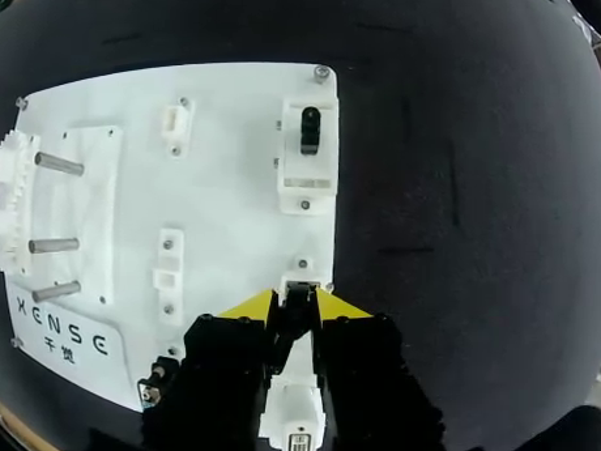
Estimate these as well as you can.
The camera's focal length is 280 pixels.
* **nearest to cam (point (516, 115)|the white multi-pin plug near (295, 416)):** white multi-pin plug near (295, 416)
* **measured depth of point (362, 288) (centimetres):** 16.4
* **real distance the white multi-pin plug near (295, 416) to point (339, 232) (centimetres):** 10.5
